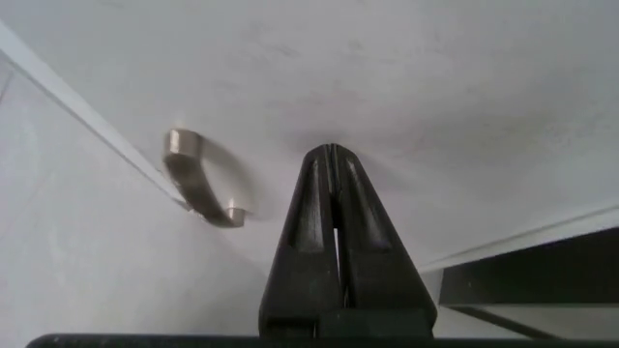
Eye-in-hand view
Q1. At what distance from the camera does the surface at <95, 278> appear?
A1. 30.5 in.

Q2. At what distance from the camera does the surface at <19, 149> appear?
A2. 36.7 in.

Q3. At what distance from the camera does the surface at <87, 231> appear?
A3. 32.5 in.

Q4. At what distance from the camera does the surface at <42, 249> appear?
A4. 31.8 in.

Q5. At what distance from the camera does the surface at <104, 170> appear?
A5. 35.3 in.

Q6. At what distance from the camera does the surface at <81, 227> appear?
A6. 32.7 in.

